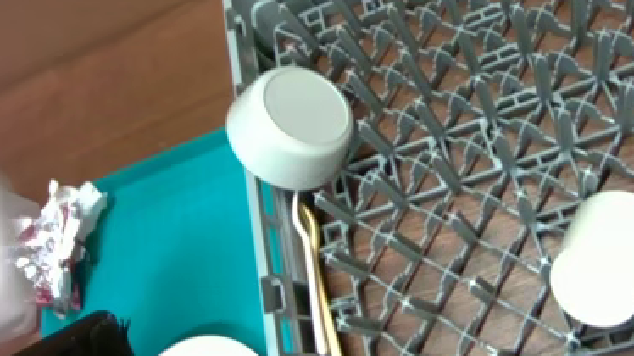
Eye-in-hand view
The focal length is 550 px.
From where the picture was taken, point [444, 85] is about 54.4 cm away.
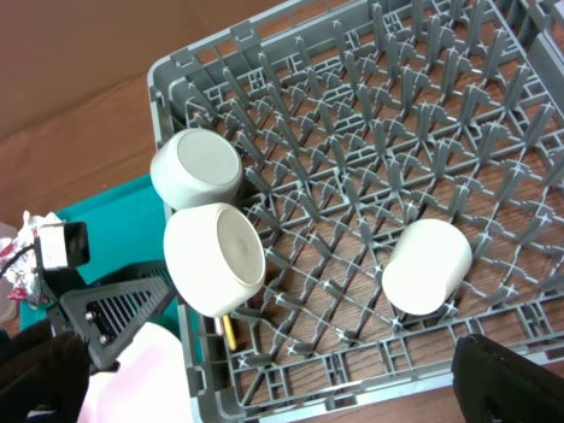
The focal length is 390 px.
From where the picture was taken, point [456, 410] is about 41.1 cm away.
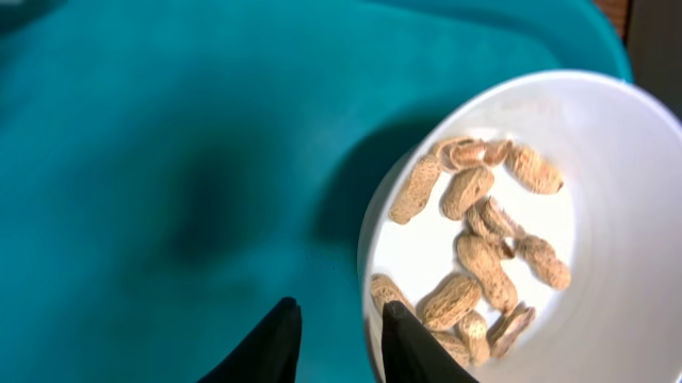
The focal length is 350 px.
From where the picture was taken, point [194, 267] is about 12.1 cm away.
